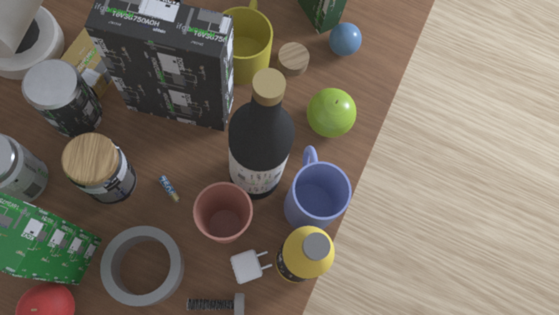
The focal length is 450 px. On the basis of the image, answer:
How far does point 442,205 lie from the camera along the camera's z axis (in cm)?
139.6

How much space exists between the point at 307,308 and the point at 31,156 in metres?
0.886

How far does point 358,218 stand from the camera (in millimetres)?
1358

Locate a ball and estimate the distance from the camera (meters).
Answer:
[345,39], 0.719 meters

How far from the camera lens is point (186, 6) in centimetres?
51.0

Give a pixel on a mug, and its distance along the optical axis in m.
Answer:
(249,42), 0.753 m

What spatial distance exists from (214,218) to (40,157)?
272 mm

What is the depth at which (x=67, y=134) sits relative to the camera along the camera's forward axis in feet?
2.161

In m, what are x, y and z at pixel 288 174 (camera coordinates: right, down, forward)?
(0.014, 0.026, 0.691)

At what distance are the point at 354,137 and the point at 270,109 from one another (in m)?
0.327

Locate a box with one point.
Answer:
(42, 244)

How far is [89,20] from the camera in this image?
1.617 feet

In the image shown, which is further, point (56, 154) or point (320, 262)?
point (56, 154)

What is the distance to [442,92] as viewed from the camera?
4.997 ft

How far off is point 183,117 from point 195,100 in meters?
0.077

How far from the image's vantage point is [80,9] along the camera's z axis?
0.746 m

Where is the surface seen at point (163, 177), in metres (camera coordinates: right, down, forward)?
(-0.170, 0.029, 0.661)

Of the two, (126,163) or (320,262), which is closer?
(320,262)

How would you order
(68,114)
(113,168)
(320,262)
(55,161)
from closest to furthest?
(320,262), (113,168), (68,114), (55,161)

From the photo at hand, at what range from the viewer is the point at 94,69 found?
2.205 feet
